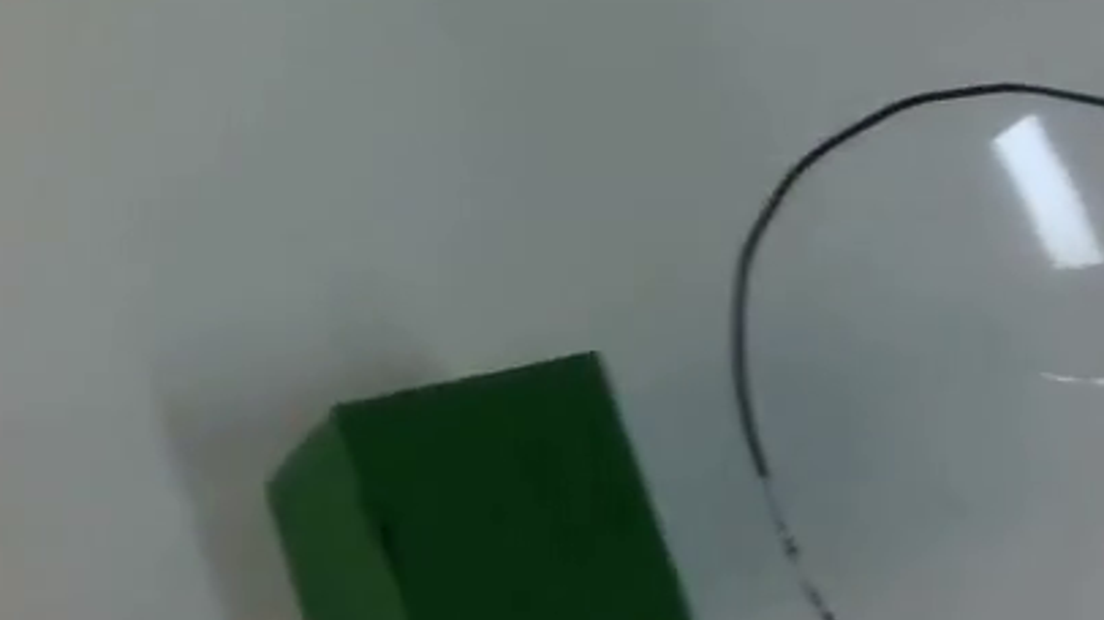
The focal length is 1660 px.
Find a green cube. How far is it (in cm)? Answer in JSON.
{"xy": [469, 528], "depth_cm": 26.3}
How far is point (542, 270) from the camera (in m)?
0.35
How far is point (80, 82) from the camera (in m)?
0.32
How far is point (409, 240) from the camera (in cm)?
33.7
